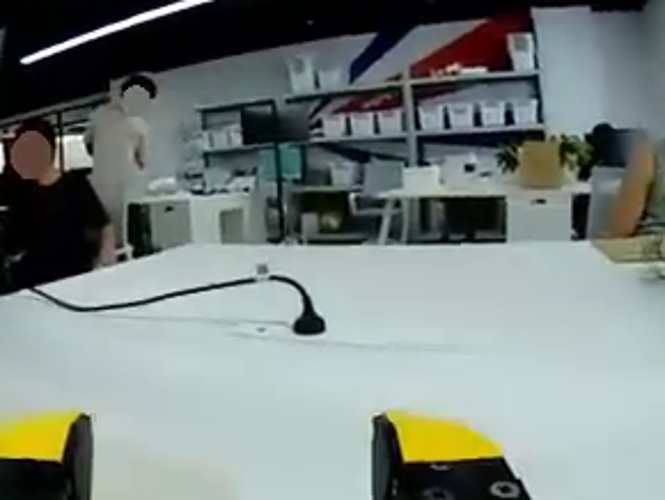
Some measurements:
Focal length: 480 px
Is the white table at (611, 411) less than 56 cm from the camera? yes
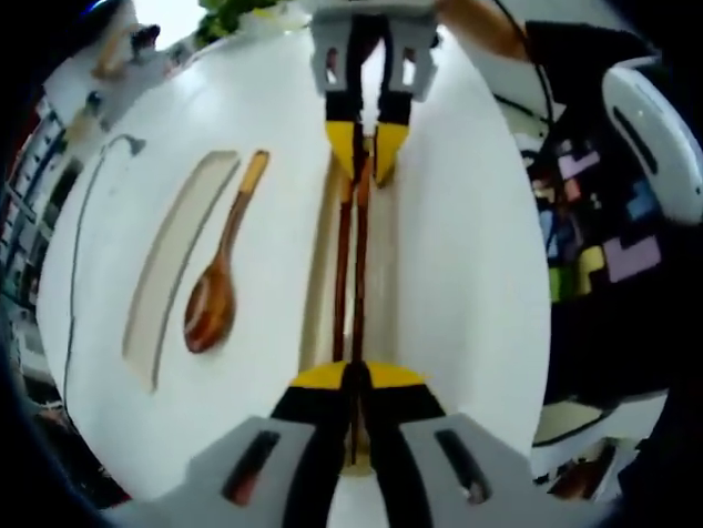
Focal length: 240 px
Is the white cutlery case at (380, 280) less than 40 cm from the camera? yes
